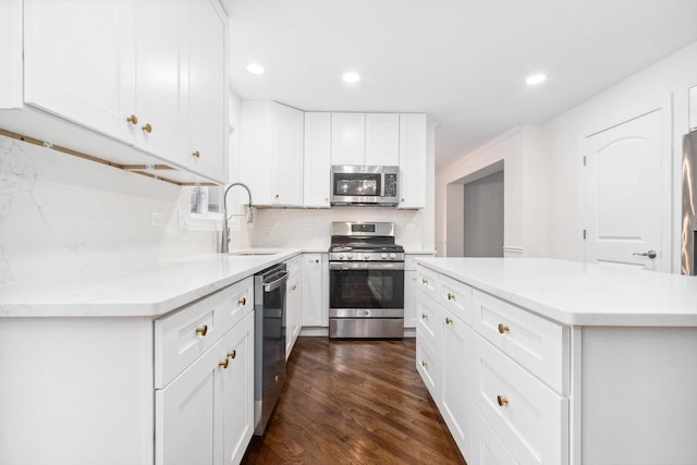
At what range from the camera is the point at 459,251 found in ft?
23.7

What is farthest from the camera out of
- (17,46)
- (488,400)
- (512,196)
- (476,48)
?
(512,196)

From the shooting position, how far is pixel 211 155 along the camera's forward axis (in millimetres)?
1759

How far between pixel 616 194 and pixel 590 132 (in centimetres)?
73

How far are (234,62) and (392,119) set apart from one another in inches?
69.7

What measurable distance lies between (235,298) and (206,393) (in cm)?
37

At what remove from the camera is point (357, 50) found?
7.89 feet

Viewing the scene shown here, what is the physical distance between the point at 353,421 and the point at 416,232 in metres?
2.52

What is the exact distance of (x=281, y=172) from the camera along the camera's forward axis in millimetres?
3447

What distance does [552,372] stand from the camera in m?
0.77

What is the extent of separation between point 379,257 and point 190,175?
2.01m

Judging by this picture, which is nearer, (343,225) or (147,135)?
(147,135)

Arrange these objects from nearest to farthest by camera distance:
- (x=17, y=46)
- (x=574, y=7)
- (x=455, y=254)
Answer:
1. (x=17, y=46)
2. (x=574, y=7)
3. (x=455, y=254)

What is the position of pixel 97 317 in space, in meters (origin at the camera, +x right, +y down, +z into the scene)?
(-0.58, 0.20, 0.72)

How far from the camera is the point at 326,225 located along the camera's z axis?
12.8ft

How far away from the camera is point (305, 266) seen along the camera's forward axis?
11.0ft

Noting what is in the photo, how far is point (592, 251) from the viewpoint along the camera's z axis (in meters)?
3.30

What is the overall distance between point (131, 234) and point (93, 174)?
0.35m

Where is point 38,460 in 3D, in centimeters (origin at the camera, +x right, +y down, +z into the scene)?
(-71, 52, 73)

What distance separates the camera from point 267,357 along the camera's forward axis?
1643mm

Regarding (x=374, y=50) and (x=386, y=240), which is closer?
(x=374, y=50)

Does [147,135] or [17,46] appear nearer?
[17,46]

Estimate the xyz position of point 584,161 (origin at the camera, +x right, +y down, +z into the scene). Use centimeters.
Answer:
(254, -76, 340)
